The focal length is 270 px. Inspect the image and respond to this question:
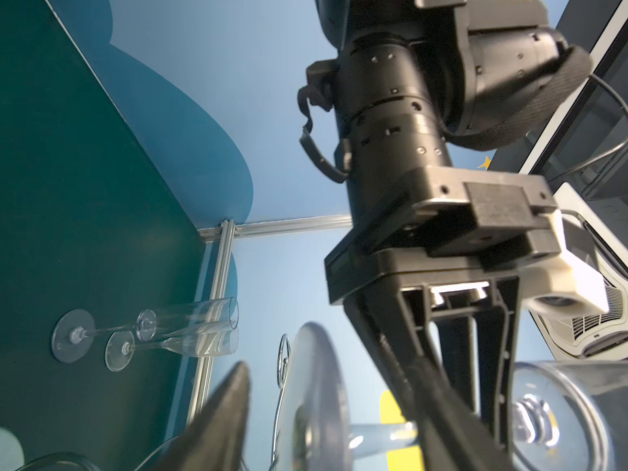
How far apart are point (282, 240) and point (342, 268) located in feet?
2.706

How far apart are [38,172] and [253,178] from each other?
1.528 ft

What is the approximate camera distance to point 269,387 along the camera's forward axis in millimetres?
703

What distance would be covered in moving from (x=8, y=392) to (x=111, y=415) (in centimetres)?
18.8

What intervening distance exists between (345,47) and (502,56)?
8.8cm

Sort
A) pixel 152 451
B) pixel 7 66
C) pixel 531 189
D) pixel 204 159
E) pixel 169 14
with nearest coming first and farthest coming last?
1. pixel 531 189
2. pixel 7 66
3. pixel 169 14
4. pixel 152 451
5. pixel 204 159

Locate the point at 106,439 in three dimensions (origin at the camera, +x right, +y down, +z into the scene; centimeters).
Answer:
(-34.4, 31.6, 49.4)

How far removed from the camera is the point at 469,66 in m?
0.138

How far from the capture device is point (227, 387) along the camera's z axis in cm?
8.5

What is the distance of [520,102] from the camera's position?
141 mm

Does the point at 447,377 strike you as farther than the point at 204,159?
No

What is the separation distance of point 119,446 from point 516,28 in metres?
0.748

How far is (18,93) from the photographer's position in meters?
0.375

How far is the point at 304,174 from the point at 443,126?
671 millimetres

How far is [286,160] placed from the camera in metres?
0.763

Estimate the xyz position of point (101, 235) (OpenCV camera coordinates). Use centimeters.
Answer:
(-37.7, -0.3, 50.3)

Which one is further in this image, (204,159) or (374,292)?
(204,159)

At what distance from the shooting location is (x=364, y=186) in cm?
13.1

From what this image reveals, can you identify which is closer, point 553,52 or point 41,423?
point 553,52

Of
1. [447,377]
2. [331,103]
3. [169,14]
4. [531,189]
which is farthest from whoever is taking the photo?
[169,14]

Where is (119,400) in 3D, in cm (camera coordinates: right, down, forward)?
(-34.7, 27.5, 52.6)

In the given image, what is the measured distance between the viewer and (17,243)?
1.213ft

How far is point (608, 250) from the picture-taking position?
1577mm
